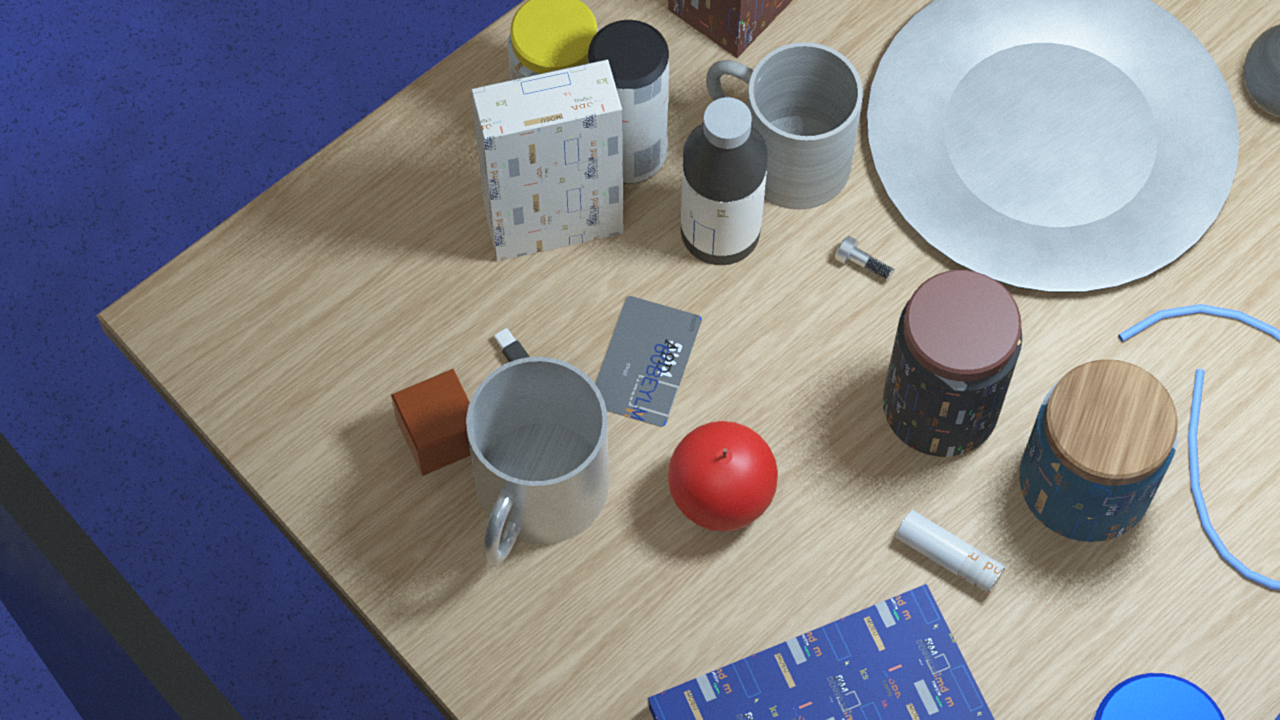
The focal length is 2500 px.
What is the distance between the camera and the card at column 647, row 360? (Unit: meters) Format: JSON
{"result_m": 1.68}
Can you tell how far the point at column 913, row 645 is from the camera? (Unit: meters) Format: JSON
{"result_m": 1.58}
How far away does the jar at column 1099, row 450 sit from the point where this was shot? (Unit: meters) Format: JSON
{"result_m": 1.54}
How far is the box at column 550, row 159 from me, looking through this camera? (Unit: meters) Format: JSON
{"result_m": 1.60}
Determine whether the plate at column 1053, row 137 is located at a distance greater than 2.4 m from the camera. Format: JSON
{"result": false}
The point at column 507, row 4 farther than the point at column 731, row 715 by? (Unit: meters) Format: JSON
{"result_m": 1.02}
